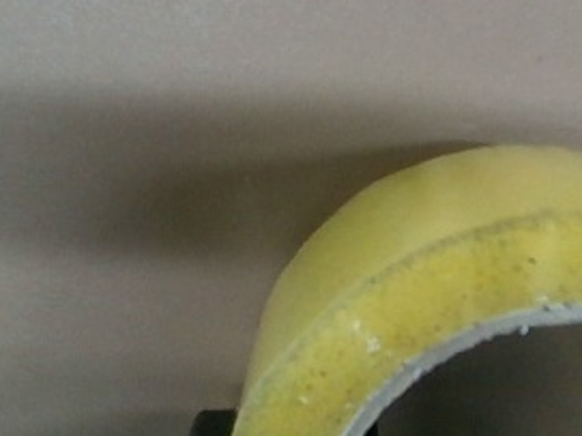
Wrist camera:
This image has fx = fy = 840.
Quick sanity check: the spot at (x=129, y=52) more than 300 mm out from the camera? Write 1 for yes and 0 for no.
0
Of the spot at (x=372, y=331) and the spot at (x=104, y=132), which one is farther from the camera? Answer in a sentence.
The more distant is the spot at (x=104, y=132).
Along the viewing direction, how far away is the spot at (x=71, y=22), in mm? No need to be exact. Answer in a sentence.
It's roughly 149 mm from the lens.
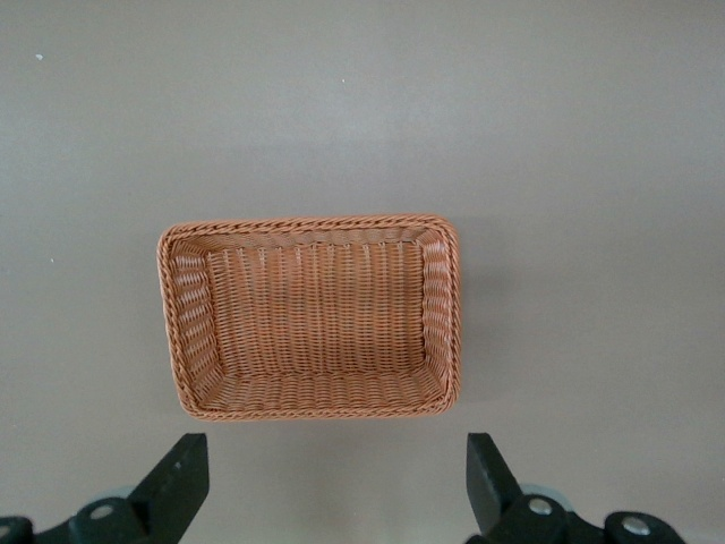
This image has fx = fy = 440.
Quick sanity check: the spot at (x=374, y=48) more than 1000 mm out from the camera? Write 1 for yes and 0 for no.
0
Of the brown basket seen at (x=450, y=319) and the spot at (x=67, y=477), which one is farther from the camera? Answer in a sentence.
The more distant is the spot at (x=67, y=477).
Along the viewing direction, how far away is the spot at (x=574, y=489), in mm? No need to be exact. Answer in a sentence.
It's roughly 608 mm from the lens.
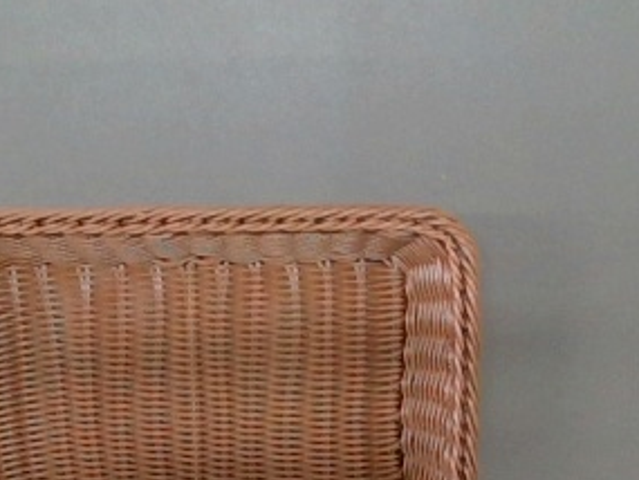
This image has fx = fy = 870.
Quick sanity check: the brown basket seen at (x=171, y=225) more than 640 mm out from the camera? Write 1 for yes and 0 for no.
0
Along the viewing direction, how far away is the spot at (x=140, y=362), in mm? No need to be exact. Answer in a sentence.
It's roughly 543 mm from the lens.
